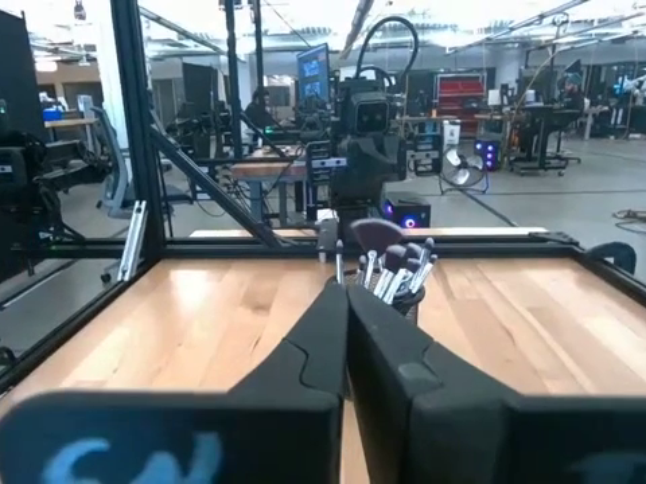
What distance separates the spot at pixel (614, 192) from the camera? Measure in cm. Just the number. 411.0
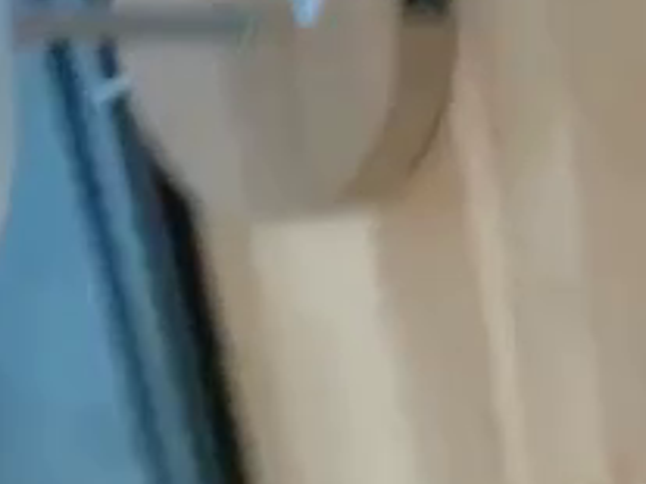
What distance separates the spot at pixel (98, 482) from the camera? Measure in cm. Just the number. 214.0
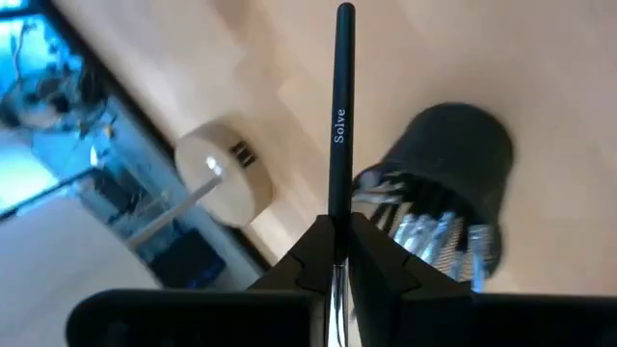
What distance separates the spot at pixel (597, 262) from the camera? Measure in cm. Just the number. 22.4
